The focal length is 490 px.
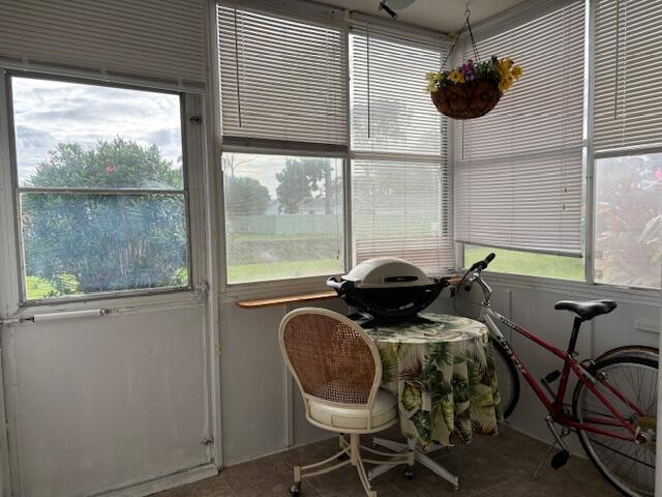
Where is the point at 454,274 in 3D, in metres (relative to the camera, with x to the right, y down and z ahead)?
(0.92, 0.20, 3.64)

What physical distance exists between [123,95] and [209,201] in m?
0.68

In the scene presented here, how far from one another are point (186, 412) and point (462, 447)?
1.67 meters

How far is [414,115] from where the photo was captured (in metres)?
3.48

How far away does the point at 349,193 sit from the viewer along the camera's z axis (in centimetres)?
321

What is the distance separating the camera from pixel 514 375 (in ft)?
10.3

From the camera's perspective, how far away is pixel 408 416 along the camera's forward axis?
2246 millimetres

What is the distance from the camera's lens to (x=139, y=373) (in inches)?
102

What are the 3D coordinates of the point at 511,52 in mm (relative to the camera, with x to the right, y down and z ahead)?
(1176, -1277, 3186)

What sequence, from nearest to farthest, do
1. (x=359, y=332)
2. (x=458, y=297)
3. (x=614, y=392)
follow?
(x=359, y=332) → (x=614, y=392) → (x=458, y=297)

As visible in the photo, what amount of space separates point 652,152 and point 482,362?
1368mm

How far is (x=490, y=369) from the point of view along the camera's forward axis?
2.40m

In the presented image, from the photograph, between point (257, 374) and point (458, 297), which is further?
point (458, 297)

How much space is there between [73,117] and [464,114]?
1968mm

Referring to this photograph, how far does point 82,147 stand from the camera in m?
2.40

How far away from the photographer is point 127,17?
2.42 metres

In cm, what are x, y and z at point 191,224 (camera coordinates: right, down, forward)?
(-76, -13, 269)

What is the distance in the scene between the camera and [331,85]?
10.2 feet

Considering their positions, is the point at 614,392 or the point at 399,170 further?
the point at 399,170

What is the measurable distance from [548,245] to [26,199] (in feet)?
9.35

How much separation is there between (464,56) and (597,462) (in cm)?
274

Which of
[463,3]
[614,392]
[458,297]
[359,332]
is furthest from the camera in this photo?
[458,297]

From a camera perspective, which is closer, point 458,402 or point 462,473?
point 458,402
